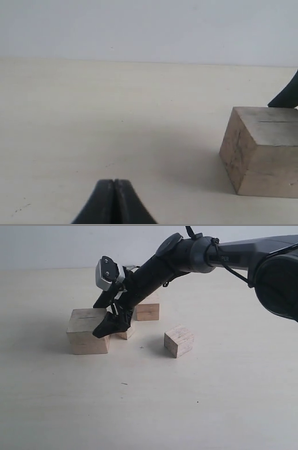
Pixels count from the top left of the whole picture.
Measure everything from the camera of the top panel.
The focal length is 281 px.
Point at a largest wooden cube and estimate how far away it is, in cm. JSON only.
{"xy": [260, 150], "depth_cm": 29.2}
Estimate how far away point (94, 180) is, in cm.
35.4
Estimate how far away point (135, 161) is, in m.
0.38
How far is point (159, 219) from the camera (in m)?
0.31
